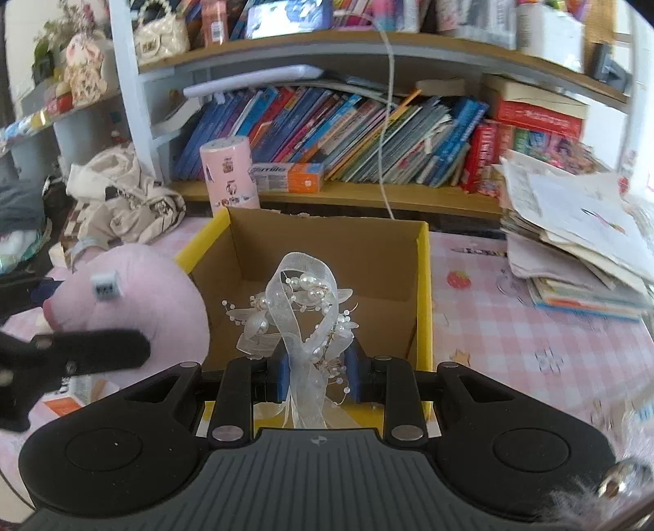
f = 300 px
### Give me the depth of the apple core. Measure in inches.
no apple core in this image

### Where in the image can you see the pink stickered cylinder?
(231, 177)

